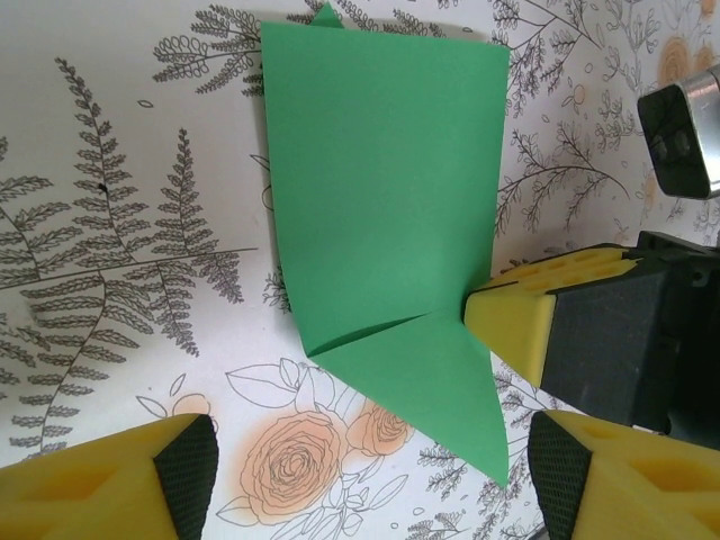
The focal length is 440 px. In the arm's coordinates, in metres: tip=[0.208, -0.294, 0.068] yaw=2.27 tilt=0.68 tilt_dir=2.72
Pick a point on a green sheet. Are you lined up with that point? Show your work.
Green sheet: pixel (386, 120)
Where the gripper would land if lowered straight down: (268, 356)
Offset right in the picture ≈ 0.043 m
Offset up in the picture ≈ 0.074 m
Picture right, in the arm's axes = (cos(yaw), sin(yaw)) = (cos(2.27), sin(2.27)) = (-0.644, 0.765)
Picture up, in the arm's axes = (-sin(yaw), cos(yaw)) = (-0.765, -0.644)
Move = offset right · picture right + offset up · picture up = 0.043 · (-0.644, 0.765) + 0.074 · (-0.765, -0.644) = (-0.084, -0.015) m
New position = tip + move = (0.208, -0.294) + (-0.084, -0.015) = (0.124, -0.309) m
Length of the move = √((-0.084)² + (-0.015)²) = 0.085 m
Lined up (within 0.02 m)? 0.085 ≥ 0.02, so no
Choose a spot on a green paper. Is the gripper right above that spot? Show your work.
Green paper: pixel (423, 368)
Where the gripper would land if lowered straight down: (268, 356)
Offset right in the picture ≈ 0.062 m
Offset up in the picture ≈ -0.018 m
Picture right, in the arm's axes = (cos(yaw), sin(yaw)) = (cos(2.27), sin(2.27)) = (-0.644, 0.765)
Picture up, in the arm's axes = (-sin(yaw), cos(yaw)) = (-0.765, -0.644)
Move = offset right · picture right + offset up · picture up = 0.062 · (-0.644, 0.765) + (-0.018) · (-0.765, -0.644) = (-0.026, 0.059) m
New position = tip + move = (0.208, -0.294) + (-0.026, 0.059) = (0.182, -0.235) m
Length of the move = √((-0.026)² + 0.059²) = 0.064 m
Lined up (within 0.02 m)? 0.064 ≥ 0.02, so no
